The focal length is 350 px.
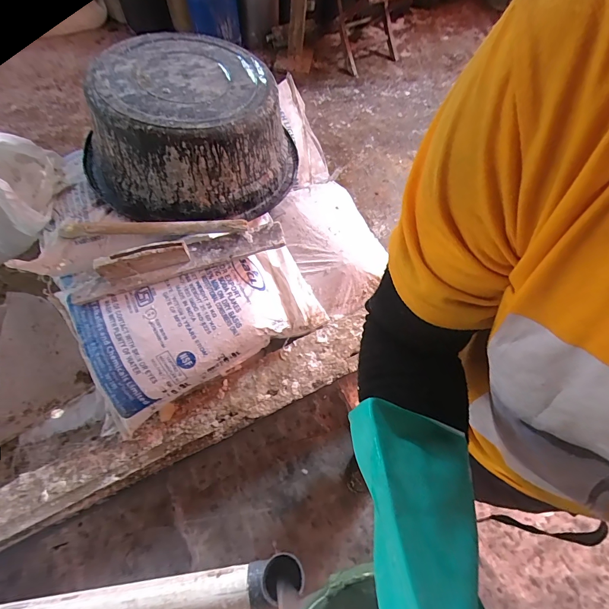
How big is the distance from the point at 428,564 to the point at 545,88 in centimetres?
23.8

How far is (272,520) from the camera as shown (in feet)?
3.602

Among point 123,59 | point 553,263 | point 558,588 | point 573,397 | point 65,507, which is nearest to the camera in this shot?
point 553,263

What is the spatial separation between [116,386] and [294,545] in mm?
728

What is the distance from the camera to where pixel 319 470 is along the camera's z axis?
1162 mm

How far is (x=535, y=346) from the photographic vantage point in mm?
195

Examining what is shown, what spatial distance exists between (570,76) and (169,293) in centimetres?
92.4

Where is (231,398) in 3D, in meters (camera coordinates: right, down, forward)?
(-0.213, 0.275, 1.011)

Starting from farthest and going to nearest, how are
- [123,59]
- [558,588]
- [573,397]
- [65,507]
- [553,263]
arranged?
[558,588]
[123,59]
[65,507]
[573,397]
[553,263]

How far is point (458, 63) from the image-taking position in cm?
230.0

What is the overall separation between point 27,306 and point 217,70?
3.572 feet

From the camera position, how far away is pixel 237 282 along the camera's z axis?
0.966m

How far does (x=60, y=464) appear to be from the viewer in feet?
2.972

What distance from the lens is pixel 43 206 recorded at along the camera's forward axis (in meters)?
1.080

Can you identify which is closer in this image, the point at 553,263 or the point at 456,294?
the point at 553,263

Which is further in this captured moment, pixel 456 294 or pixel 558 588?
pixel 558 588

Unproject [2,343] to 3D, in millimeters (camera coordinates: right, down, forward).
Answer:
(-1087, 140, 1244)

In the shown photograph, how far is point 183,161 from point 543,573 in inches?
62.33

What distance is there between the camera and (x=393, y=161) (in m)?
1.907

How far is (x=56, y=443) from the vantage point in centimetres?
120.8

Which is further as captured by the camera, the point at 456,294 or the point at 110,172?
the point at 110,172

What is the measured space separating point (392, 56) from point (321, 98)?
0.596 metres

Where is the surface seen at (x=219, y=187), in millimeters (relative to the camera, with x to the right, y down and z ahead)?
(-238, -330, 972)
